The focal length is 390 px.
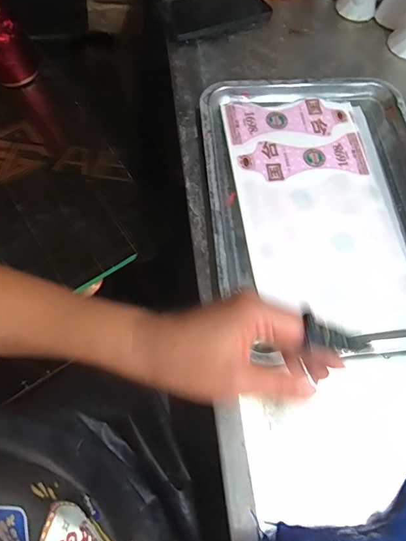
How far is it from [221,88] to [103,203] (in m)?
0.246

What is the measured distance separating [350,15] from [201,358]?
58.4cm

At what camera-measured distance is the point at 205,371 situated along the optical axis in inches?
9.67

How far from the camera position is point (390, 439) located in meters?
0.349

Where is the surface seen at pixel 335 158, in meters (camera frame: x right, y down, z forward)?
(0.158, -0.134, 0.453)

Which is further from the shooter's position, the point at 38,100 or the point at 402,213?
the point at 38,100

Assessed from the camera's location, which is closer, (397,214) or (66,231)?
(397,214)

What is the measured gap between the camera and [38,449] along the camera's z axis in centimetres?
34.7

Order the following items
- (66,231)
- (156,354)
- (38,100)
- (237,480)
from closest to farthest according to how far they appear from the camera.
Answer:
(156,354)
(237,480)
(66,231)
(38,100)

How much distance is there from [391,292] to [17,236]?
0.502 metres

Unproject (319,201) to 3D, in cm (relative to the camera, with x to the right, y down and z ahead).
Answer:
(13.3, -7.8, 43.3)

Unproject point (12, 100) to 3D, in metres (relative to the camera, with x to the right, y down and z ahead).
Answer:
(-0.339, -0.305, 0.712)

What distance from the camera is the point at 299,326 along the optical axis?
0.253 metres

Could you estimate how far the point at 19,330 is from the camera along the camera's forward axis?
0.959 feet

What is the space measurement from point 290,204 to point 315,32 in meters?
0.319

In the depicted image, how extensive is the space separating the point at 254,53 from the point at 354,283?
0.369m

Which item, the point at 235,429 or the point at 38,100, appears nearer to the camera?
the point at 235,429

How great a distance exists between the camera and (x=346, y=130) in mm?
467

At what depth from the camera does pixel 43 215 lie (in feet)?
1.923

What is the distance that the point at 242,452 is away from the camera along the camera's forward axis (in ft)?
1.100

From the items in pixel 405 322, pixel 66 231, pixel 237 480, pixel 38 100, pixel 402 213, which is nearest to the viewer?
pixel 237 480

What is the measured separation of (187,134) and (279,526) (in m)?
0.396

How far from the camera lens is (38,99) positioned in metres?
0.723
